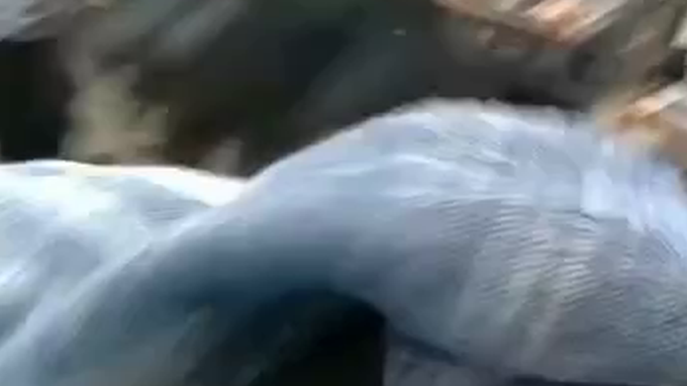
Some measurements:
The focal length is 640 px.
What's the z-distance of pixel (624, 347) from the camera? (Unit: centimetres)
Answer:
6.7 cm
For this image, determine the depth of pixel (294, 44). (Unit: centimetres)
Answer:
19.2 cm
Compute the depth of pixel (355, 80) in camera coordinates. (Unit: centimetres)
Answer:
19.4 cm
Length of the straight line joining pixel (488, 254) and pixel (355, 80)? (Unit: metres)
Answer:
0.132 m
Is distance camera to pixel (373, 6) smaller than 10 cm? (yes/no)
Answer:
no
